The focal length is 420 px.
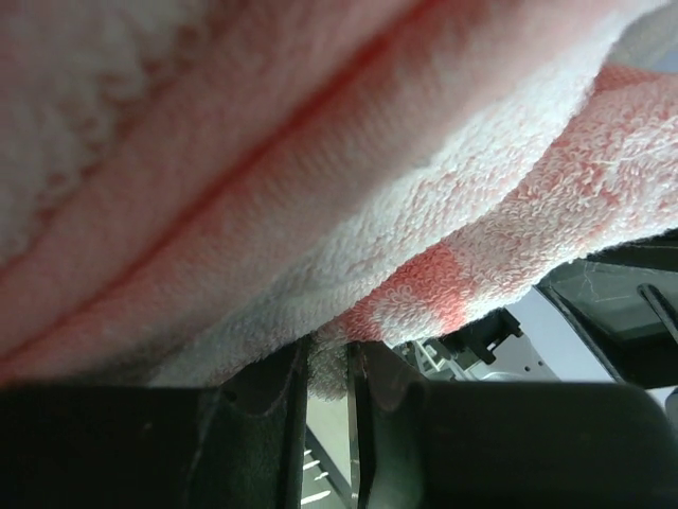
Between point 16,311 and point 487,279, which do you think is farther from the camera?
point 487,279

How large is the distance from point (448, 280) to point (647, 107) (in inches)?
2.43

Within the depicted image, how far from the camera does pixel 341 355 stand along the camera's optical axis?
4.73 inches

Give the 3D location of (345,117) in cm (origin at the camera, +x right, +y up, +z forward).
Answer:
(0.1, 1.9, 5.6)

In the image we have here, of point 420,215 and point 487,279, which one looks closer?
point 420,215

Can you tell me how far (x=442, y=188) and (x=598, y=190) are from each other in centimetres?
6.0

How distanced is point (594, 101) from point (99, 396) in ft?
0.382

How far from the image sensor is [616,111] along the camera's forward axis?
9.9 cm

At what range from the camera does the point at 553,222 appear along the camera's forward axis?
11.2cm

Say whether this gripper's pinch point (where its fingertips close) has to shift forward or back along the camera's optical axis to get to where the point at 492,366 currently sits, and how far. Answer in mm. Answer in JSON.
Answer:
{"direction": "forward", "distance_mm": 289}

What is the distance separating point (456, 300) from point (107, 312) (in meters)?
0.085

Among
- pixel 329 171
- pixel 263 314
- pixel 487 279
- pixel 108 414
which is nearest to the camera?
pixel 108 414

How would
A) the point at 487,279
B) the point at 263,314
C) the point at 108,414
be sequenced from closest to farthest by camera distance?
the point at 108,414, the point at 263,314, the point at 487,279

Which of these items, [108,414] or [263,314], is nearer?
[108,414]

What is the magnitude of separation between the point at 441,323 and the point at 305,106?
0.263 ft

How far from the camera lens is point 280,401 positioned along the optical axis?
61mm

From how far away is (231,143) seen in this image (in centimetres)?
5.6

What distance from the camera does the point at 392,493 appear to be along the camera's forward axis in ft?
0.192

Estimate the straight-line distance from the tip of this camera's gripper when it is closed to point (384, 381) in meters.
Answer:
0.074

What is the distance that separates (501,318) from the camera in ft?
1.517

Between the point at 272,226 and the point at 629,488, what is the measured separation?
0.050 meters

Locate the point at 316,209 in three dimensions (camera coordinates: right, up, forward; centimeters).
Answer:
(-0.4, 0.7, 6.3)

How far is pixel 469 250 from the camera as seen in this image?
0.376 ft

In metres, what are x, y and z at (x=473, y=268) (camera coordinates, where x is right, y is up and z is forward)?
(0.037, -0.003, 0.115)

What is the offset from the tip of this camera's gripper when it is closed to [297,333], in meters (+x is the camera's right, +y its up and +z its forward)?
(-0.006, 0.001, -0.054)

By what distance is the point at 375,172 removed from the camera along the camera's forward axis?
6.1 cm

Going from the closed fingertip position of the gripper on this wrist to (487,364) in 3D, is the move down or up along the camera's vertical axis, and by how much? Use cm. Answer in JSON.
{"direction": "down", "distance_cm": 9.5}
